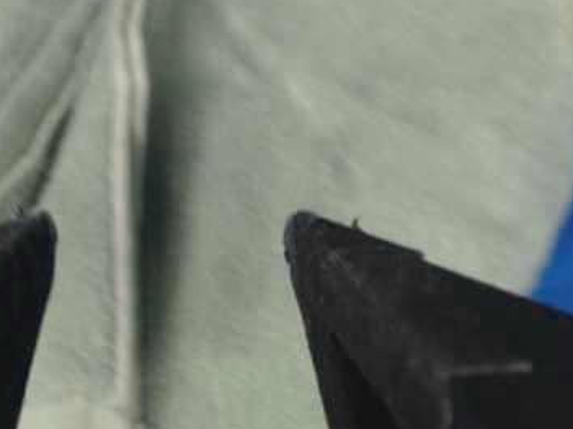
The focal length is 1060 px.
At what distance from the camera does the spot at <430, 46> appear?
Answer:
13.9 inches
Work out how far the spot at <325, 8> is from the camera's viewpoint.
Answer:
14.4 inches
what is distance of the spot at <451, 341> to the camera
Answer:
3.8 inches
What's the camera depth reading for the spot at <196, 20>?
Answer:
14.6 inches
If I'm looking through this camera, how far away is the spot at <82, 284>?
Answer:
13.0 inches
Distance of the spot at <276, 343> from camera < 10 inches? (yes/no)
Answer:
no
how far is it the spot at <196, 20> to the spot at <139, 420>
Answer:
5.5 inches
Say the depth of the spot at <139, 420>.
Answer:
12.6 inches
